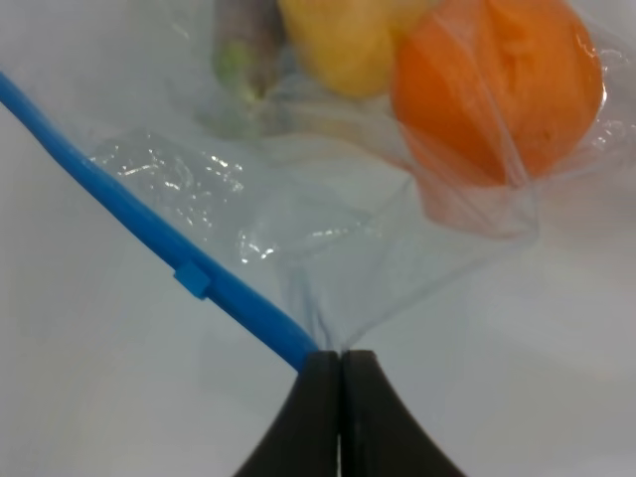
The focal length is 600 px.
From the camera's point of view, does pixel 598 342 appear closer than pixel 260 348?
Yes

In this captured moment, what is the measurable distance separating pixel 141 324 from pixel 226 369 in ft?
0.19

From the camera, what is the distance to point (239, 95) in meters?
0.29

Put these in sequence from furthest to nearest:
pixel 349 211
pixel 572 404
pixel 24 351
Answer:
pixel 24 351 → pixel 349 211 → pixel 572 404

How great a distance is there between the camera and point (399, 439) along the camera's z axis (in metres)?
0.09

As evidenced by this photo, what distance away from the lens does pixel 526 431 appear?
0.22 metres

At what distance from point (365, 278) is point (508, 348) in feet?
0.21

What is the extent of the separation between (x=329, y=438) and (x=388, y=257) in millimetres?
178

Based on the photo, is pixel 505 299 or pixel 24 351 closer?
pixel 505 299

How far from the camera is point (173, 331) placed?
0.984 feet

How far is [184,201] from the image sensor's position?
291 millimetres

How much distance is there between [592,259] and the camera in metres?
0.23

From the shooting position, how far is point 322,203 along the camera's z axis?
27.3 cm

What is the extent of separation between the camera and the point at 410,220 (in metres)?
0.26

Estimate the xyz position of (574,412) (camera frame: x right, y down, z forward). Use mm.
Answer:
(91, 62, 219)

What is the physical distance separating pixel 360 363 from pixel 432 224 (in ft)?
0.51

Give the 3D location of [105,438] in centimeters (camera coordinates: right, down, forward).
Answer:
(-10.4, 9.6, 29.5)

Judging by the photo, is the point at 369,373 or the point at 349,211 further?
the point at 349,211

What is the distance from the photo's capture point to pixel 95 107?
32.7 centimetres

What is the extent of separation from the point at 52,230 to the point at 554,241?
0.900 feet

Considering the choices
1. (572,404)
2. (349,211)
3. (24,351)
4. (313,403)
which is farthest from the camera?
(24,351)

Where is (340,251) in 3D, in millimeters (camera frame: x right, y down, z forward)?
(9, 5, 265)

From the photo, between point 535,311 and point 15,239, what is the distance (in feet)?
0.97
